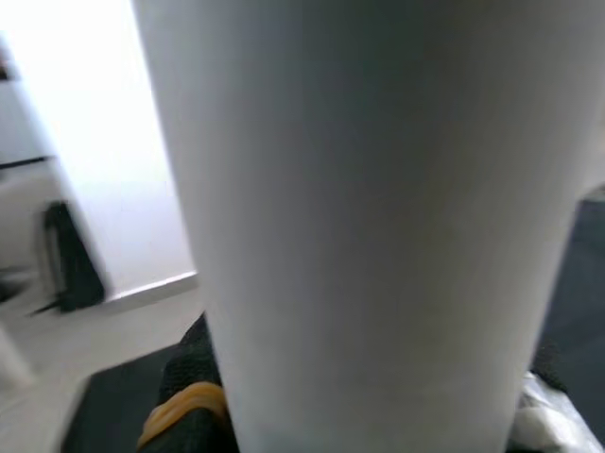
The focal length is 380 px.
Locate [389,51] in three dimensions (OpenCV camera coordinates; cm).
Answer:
(0.9, -1.7, 3.8)

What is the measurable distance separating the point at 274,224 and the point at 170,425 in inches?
1.64

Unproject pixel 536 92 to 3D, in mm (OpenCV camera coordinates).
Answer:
(25, -14, 41)

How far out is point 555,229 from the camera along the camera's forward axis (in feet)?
0.166

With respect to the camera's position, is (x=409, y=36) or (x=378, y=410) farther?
(x=378, y=410)

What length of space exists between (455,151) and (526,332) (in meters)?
0.033

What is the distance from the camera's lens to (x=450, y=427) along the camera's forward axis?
0.060 metres

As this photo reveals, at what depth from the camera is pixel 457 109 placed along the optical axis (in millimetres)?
40

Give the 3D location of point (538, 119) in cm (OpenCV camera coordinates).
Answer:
(2.6, -1.2, 4.2)

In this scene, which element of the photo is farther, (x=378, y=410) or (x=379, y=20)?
(x=378, y=410)

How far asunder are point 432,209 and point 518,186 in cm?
1.1

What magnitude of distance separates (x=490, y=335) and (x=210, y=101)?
1.90 inches

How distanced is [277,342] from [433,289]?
0.89 inches

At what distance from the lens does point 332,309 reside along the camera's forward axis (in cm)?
5.0

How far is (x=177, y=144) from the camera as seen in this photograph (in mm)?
51

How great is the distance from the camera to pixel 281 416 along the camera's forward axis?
0.061 m

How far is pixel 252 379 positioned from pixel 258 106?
4.2 centimetres

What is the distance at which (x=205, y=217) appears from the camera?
5.2 cm

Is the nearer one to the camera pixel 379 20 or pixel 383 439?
pixel 379 20

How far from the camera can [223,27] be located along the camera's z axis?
0.128ft

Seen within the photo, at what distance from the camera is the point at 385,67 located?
0.126 ft
